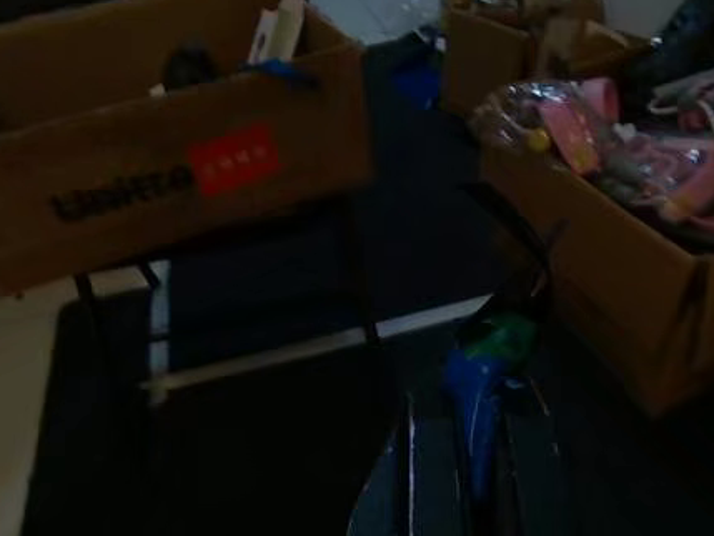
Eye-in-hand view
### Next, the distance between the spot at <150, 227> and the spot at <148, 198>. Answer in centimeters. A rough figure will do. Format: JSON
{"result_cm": 4}

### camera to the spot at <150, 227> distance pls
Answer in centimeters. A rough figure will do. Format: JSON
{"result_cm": 84}

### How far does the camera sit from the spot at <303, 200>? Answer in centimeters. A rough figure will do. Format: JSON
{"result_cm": 90}

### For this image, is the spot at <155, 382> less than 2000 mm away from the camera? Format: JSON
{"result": true}

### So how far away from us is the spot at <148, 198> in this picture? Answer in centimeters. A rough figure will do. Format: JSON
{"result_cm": 82}

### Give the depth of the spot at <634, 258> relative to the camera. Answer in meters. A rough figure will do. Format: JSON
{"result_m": 0.90}

